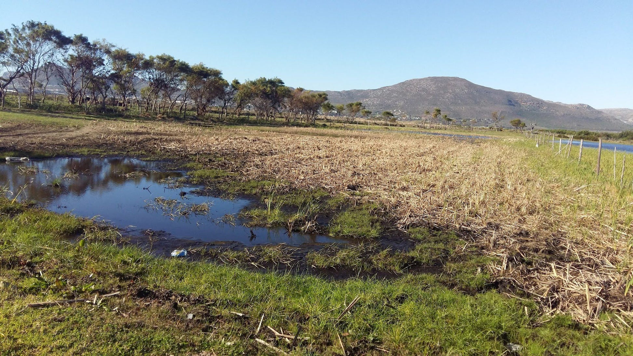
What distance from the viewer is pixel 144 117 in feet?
159

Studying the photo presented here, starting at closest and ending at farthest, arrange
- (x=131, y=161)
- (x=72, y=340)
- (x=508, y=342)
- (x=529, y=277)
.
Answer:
(x=72, y=340), (x=508, y=342), (x=529, y=277), (x=131, y=161)

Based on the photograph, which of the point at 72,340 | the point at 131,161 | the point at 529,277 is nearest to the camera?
the point at 72,340

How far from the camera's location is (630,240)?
6.59m

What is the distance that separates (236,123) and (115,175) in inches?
1738

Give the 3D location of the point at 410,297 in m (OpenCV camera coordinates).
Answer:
(1.51, 1.93, 5.36)

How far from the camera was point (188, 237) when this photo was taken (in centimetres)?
852

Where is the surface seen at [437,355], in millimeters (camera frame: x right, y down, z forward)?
(1487, 2190, 4109)

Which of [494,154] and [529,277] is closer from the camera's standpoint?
[529,277]

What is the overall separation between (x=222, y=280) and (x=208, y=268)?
625 millimetres

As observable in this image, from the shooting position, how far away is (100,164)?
1738cm

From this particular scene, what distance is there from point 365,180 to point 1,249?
11553mm

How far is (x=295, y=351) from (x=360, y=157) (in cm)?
1797

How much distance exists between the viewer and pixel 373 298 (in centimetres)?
520

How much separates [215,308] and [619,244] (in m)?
7.99

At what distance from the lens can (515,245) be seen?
755cm

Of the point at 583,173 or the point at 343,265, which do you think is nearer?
the point at 343,265

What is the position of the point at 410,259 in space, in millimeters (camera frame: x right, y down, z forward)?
(2138, 1852, 7605)

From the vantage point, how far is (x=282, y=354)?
3.91 m

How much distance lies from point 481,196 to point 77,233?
1147cm

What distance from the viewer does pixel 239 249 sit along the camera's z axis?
7.76 m

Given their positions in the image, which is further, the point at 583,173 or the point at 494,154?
the point at 494,154

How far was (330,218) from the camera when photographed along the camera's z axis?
33.9 feet
